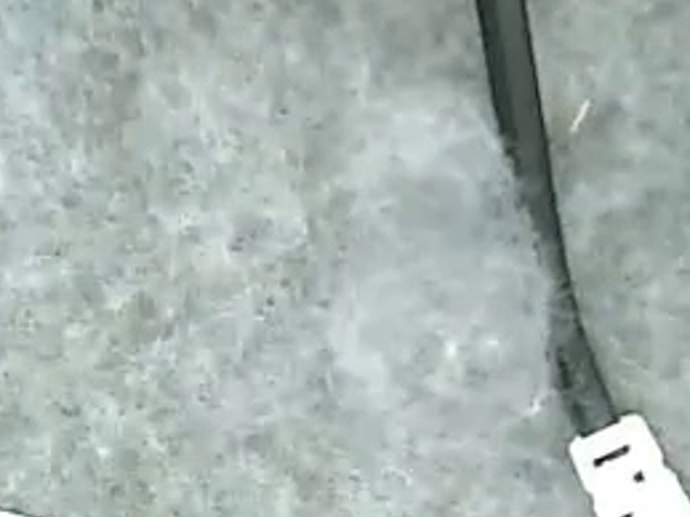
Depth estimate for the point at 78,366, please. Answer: 7 inches
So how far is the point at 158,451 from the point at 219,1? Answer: 3 inches
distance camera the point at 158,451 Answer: 7 inches
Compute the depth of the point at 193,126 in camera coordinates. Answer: 6 inches
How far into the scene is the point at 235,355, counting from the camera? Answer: 6 inches
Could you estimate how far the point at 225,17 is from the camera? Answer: 6 inches
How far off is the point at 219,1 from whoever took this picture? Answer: 6 inches
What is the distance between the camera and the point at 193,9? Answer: 6 inches
